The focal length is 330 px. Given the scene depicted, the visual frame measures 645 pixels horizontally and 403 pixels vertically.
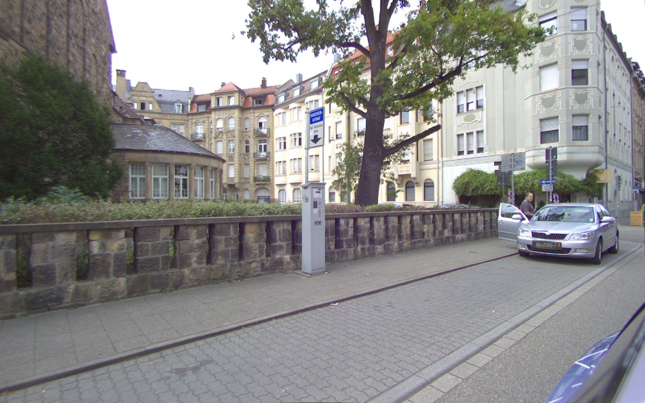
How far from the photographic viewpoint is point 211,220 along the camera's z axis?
18.8 feet

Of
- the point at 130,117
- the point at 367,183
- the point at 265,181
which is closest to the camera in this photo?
the point at 367,183

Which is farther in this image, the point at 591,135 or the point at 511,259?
the point at 591,135

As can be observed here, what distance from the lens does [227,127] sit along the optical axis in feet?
174

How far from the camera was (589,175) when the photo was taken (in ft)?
75.1

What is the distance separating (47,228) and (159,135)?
24.1m

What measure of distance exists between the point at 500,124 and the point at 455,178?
5.44 meters

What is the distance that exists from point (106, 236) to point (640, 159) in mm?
52869

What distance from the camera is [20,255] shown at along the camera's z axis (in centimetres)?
434

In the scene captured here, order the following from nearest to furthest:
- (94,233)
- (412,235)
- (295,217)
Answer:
(94,233) → (295,217) → (412,235)

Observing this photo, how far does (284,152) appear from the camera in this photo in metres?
49.2

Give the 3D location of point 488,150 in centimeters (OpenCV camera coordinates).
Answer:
(1386, -369, 2711)

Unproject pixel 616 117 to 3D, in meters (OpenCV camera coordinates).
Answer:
(26.56, -6.90, 29.69)

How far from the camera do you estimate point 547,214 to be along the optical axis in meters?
10.2

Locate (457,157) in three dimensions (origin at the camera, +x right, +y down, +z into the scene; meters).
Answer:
(12.20, -3.42, 29.17)

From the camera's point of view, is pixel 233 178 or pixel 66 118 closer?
pixel 66 118

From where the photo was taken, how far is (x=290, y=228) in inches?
268

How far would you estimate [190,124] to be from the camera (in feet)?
185

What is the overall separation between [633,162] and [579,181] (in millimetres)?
20534

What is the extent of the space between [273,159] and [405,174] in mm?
24575

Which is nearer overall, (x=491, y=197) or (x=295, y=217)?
(x=295, y=217)

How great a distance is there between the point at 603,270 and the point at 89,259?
9650 mm

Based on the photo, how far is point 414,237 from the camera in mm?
9733
